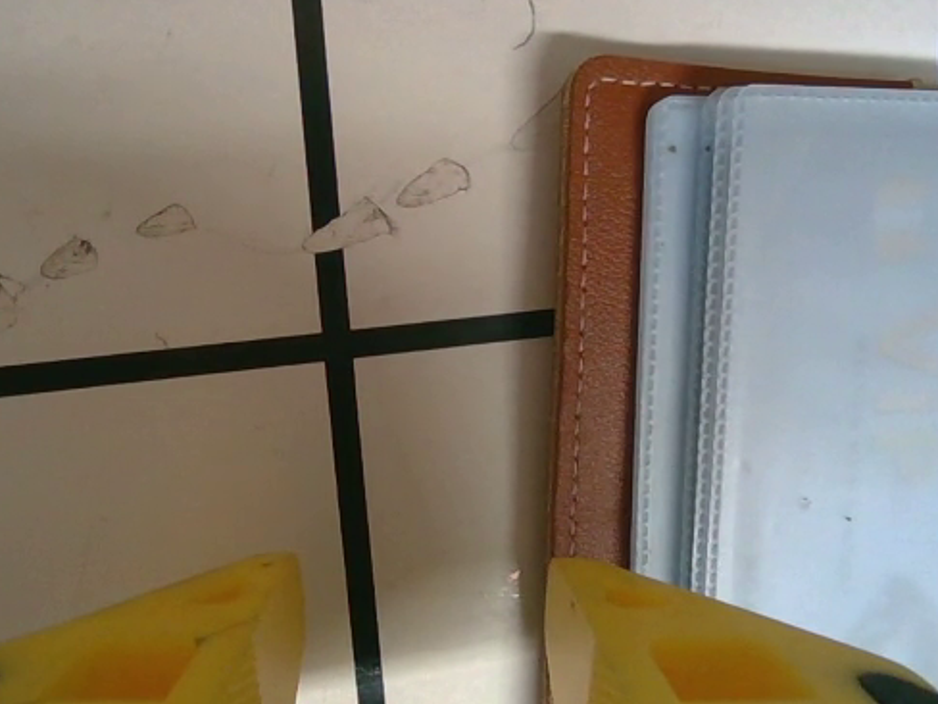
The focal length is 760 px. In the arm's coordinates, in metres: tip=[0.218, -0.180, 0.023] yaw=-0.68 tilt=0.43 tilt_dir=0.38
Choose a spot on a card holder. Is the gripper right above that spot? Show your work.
Card holder: at (837, 268)
Where the gripper would land: (398, 542)
Offset right in the image ≈ 0.060 m
Offset up in the image ≈ 0.040 m
Image right, in the arm's axes = (cos(yaw), sin(yaw)) = (cos(-0.68), sin(-0.68)) = (0.778, -0.629)
Image up, in the arm's axes = (-sin(yaw), cos(yaw)) = (0.629, 0.778)
Move = offset right × image right + offset up × image up = 0.060 × (0.778, -0.629) + 0.040 × (0.629, 0.778) = (0.072, -0.007) m
New position = tip + move = (0.218, -0.180) + (0.072, -0.007) = (0.290, -0.187) m
Length of the move = √(0.072² + (-0.007)²) = 0.072 m
Lined up (within 0.02 m)? 0.072 ≥ 0.02, so no
